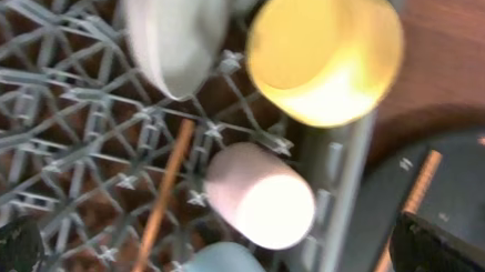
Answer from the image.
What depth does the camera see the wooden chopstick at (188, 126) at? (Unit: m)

0.332m.

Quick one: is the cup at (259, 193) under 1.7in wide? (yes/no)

No.

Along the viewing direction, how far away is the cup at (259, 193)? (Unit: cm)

25.3cm.

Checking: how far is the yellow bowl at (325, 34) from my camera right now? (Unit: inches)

9.7in.

